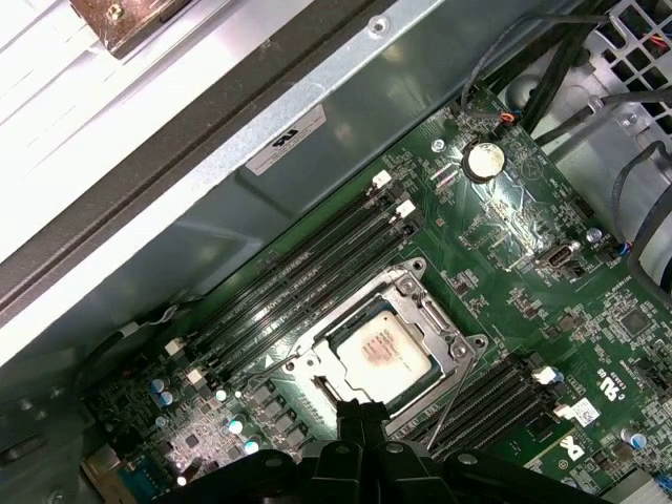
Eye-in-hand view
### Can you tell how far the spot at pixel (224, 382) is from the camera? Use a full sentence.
The depth of the spot at pixel (224, 382) is 9.5 inches.

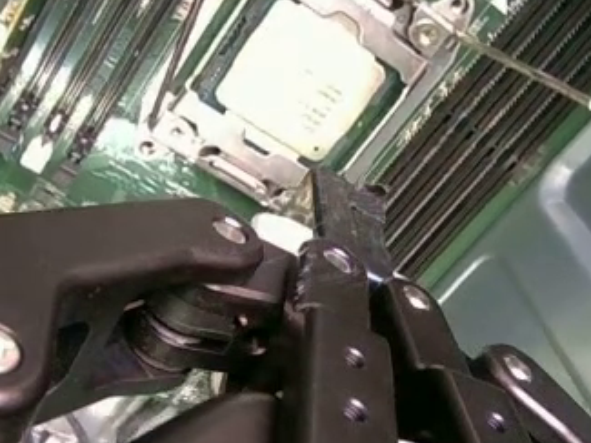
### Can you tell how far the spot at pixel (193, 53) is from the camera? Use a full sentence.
The depth of the spot at pixel (193, 53) is 8.8 inches.

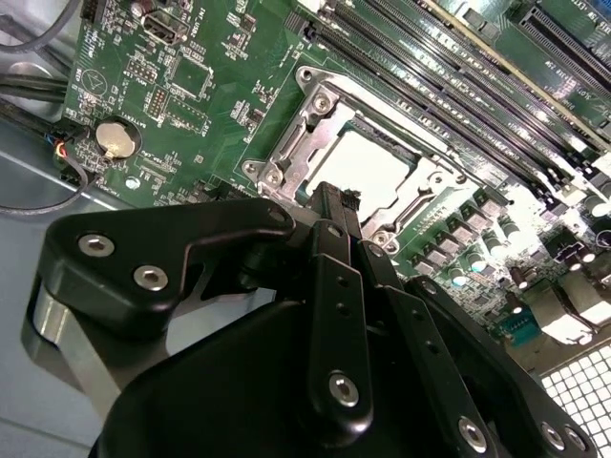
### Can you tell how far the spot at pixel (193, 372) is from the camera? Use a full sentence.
The depth of the spot at pixel (193, 372) is 2.5 inches.

